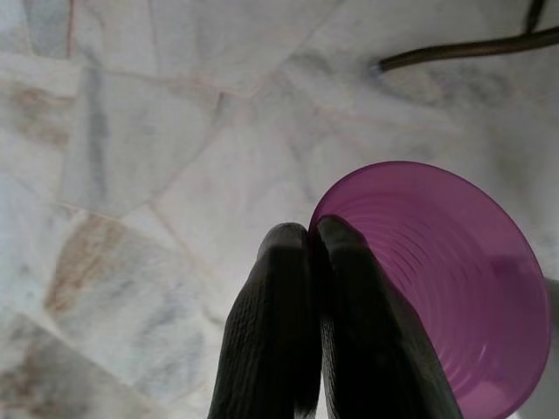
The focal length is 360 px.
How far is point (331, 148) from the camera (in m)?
0.71
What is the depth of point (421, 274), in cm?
13.4
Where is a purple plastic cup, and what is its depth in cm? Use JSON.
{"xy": [458, 257], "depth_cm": 12.9}
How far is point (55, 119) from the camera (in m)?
0.87
